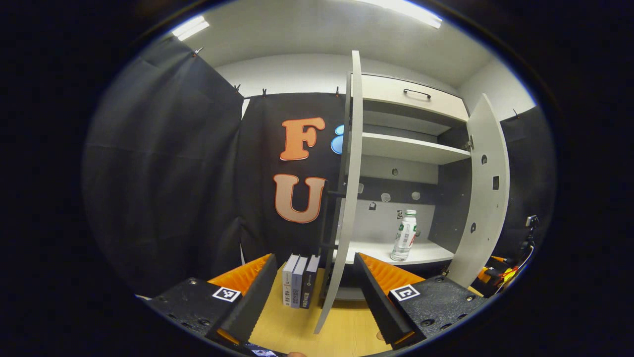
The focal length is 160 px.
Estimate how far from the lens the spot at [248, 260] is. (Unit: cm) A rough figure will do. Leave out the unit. 93
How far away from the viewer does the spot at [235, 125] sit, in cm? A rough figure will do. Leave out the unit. 91
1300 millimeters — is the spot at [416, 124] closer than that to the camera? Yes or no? Yes
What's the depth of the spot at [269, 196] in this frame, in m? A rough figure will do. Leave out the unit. 0.96
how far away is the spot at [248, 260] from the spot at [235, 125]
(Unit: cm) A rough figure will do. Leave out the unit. 107
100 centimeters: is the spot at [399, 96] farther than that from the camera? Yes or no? No
